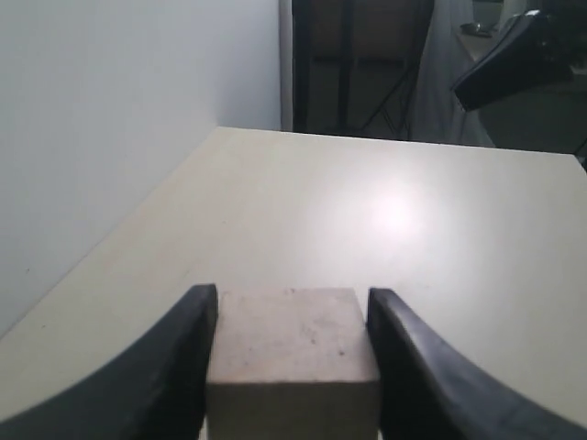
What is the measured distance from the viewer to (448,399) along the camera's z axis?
0.233ft

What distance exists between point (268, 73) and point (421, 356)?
1.242 m

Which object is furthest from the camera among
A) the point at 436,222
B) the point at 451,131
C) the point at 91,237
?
the point at 451,131

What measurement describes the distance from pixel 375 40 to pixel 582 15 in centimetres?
330.9

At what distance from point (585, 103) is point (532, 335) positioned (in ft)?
7.427

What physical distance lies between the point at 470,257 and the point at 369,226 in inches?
5.33

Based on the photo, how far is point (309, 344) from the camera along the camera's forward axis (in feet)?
0.284

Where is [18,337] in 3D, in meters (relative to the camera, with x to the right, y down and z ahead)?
(-0.279, 0.141, 0.467)

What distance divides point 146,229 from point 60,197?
135mm

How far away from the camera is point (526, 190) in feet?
2.363

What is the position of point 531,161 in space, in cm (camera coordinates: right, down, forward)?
(42.5, -6.7, 80.7)

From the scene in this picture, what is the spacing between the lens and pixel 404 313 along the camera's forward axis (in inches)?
3.89

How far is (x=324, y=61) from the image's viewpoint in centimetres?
331.9

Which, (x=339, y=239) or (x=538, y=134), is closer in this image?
(x=339, y=239)

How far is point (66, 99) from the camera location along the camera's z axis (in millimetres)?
515

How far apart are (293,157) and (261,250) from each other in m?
0.288

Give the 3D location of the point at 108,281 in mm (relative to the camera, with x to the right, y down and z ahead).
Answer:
(-217, 98, 539)

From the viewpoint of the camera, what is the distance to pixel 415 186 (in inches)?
28.93

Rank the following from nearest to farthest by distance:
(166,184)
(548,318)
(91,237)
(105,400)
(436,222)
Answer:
(105,400) < (548,318) < (91,237) < (436,222) < (166,184)

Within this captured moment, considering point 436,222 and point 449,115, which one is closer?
point 436,222

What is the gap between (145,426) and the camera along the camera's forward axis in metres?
0.065

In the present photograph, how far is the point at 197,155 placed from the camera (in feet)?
2.762

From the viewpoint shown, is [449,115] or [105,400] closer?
[105,400]
